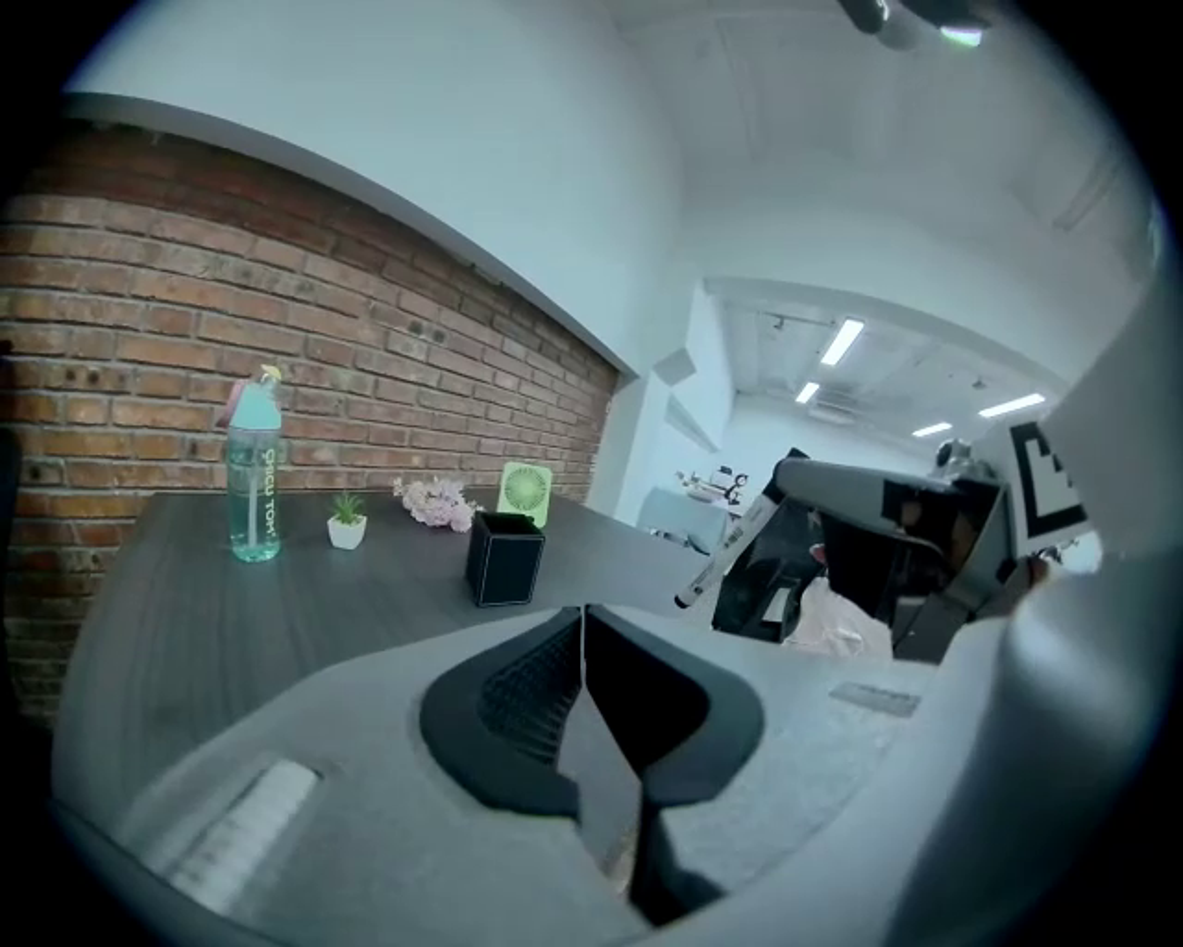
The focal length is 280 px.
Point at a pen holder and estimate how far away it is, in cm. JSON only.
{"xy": [507, 544], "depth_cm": 37.3}
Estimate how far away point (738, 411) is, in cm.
494.0
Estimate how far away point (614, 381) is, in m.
1.564
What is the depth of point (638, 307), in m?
1.290
